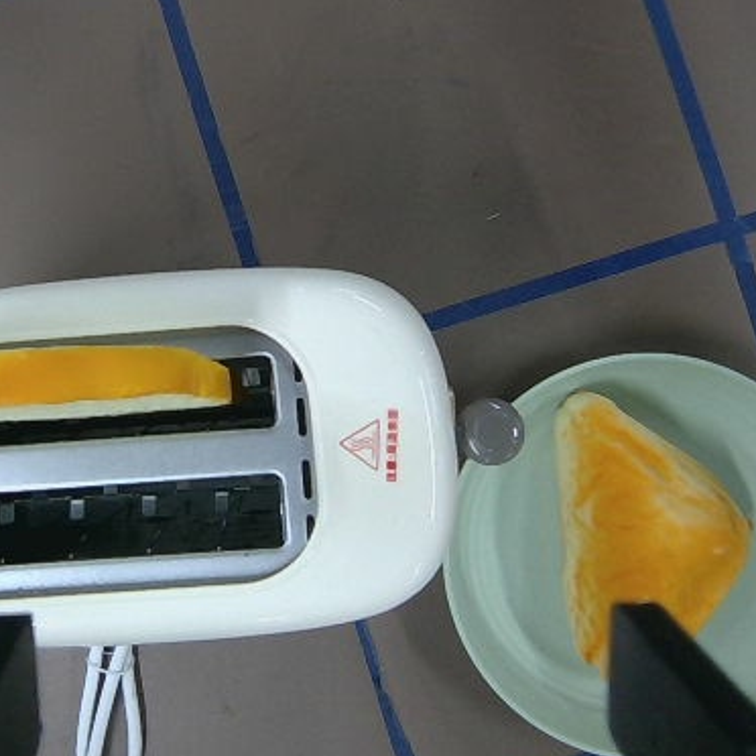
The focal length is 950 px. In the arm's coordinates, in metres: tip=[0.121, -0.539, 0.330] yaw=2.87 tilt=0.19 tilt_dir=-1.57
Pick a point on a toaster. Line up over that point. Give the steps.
Toaster: pixel (285, 509)
Where the gripper would land: (308, 486)
Offset right in the image ≈ -0.009 m
Offset up in the image ≈ -0.008 m
Image right, in the arm's axes = (cos(yaw), sin(yaw)) = (cos(2.87), sin(2.87)) = (-0.963, 0.268)
Image up, in the arm's axes = (-sin(yaw), cos(yaw)) = (-0.268, -0.963)
Move = offset right · image right + offset up · image up = -0.009 · (-0.963, 0.268) + (-0.008) · (-0.268, -0.963) = (0.011, 0.005) m
Goal = tip + move = (0.121, -0.539) + (0.011, 0.005) = (0.132, -0.534) m
Distance to move = √(0.011² + 0.005²) = 0.012 m
Lined up before the move (within 0.02 m)? 0.012 < 0.02, so yes
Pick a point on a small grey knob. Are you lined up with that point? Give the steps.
Small grey knob: pixel (492, 433)
Where the gripper would land: (308, 486)
Offset right in the image ≈ 0.067 m
Offset up in the image ≈ 0.016 m
Image right, in the arm's axes = (cos(yaw), sin(yaw)) = (cos(2.87), sin(2.87)) = (-0.963, 0.268)
Image up, in the arm's axes = (-sin(yaw), cos(yaw)) = (-0.268, -0.963)
Move = offset right · image right + offset up · image up = 0.067 · (-0.963, 0.268) + 0.016 · (-0.268, -0.963) = (-0.069, 0.003) m
Goal = tip + move = (0.121, -0.539) + (-0.069, 0.003) = (0.052, -0.536) m
Distance to move = √((-0.069)² + 0.003²) = 0.069 m
Lined up (within 0.02 m)? 0.069 ≥ 0.02, so no
